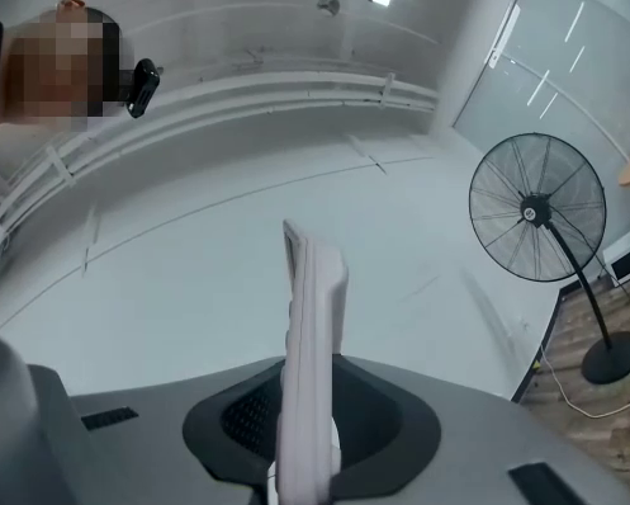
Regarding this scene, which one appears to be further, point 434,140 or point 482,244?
point 434,140

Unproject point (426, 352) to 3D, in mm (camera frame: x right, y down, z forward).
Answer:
(578, 518, 834)

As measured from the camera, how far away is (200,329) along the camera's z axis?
0.81m

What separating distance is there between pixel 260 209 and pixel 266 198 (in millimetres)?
107

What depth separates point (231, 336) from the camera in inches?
32.23

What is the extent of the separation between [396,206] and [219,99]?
1.52 meters

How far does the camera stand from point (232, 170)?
137.4 cm

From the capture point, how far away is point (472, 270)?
43.20 inches

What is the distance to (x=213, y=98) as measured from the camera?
3.557 feet

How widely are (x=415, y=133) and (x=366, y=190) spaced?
5.106 feet

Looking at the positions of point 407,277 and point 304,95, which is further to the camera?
point 304,95

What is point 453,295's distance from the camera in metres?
1.00

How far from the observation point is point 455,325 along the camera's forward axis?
35.64 inches

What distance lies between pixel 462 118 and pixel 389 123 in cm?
89.5

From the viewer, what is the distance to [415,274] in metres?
1.05

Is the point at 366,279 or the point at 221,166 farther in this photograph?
the point at 221,166

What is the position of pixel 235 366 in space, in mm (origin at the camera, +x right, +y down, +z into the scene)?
(-364, 509, 754)

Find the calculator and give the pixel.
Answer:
(306, 353)
